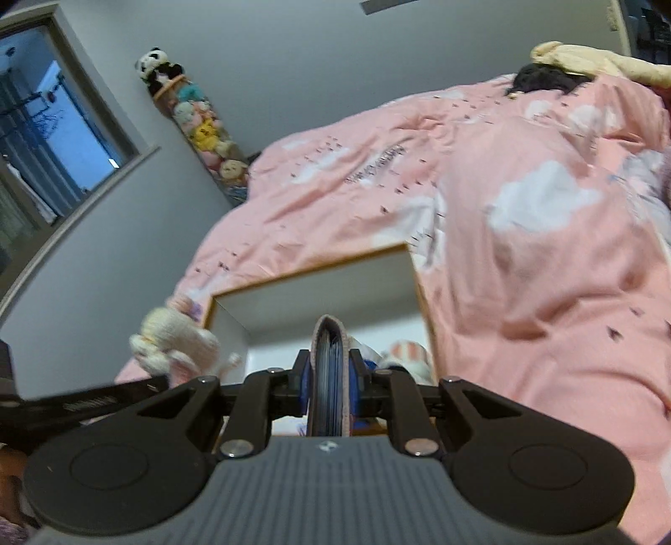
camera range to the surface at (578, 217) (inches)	9
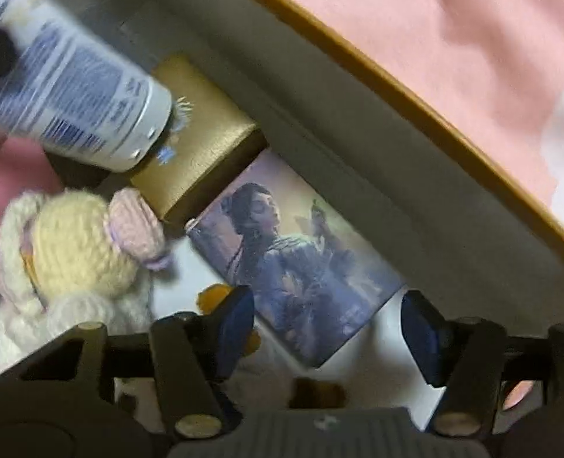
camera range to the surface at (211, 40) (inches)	9
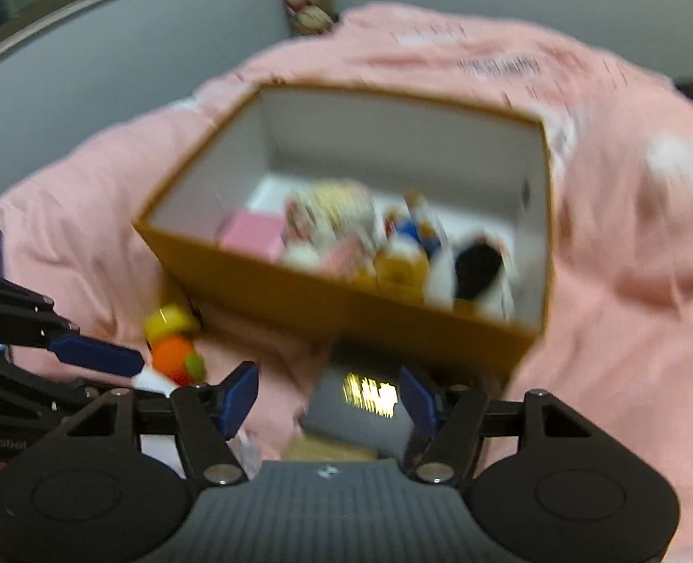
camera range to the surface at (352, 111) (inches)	13
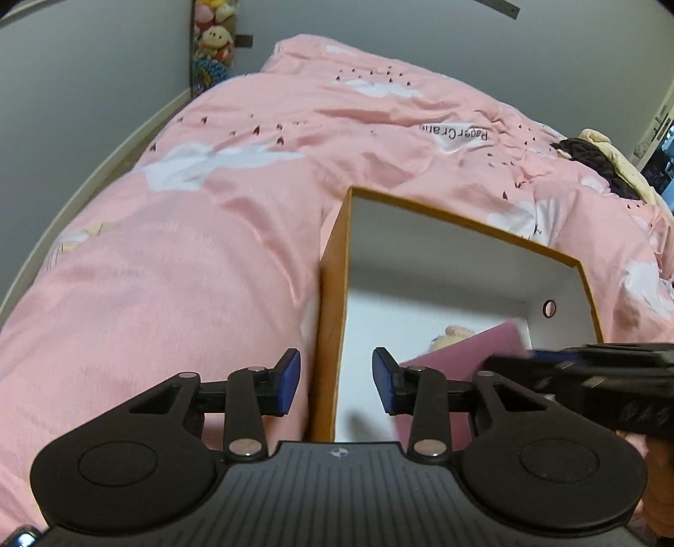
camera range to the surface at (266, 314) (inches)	8
